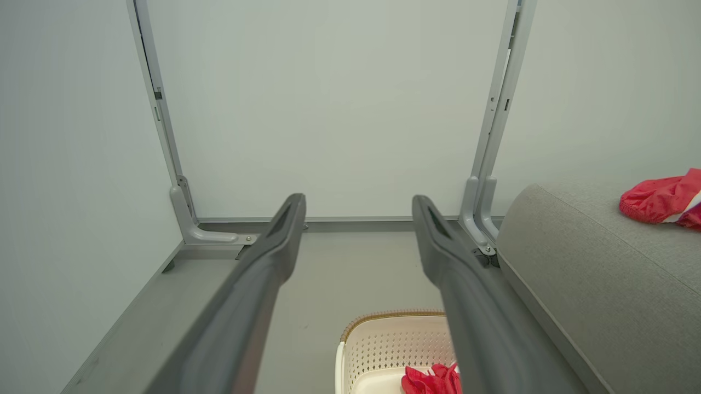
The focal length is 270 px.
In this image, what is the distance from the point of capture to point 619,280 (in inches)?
16.63

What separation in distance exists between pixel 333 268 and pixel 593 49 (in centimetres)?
103.5

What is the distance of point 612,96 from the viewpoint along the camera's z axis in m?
0.831

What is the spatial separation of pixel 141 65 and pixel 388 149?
2.230 ft

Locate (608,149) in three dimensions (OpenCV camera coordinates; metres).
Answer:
(0.912, -0.139, 0.913)

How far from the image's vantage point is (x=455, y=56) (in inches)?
29.87

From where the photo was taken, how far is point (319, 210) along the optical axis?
0.939 metres

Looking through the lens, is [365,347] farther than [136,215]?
No

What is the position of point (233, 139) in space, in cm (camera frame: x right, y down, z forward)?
(-35.6, -14.9, 81.1)

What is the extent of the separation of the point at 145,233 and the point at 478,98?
0.984m

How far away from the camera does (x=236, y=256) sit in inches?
33.04

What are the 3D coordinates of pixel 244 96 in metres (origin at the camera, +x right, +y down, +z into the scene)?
(-0.302, -0.265, 0.760)

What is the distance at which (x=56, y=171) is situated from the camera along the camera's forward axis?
412 mm

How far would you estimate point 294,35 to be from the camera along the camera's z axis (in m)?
0.704

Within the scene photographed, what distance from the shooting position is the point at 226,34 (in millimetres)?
691

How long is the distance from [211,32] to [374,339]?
832mm

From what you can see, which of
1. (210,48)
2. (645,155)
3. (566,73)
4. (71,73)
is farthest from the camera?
(645,155)

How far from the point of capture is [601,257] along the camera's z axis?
18.13 inches

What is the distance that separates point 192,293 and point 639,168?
1578 mm

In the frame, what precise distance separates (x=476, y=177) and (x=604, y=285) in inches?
20.60

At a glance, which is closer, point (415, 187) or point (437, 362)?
point (437, 362)

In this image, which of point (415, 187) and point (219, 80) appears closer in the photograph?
point (219, 80)

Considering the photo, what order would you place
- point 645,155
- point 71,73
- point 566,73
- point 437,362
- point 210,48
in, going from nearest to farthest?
point 71,73 → point 437,362 → point 210,48 → point 566,73 → point 645,155
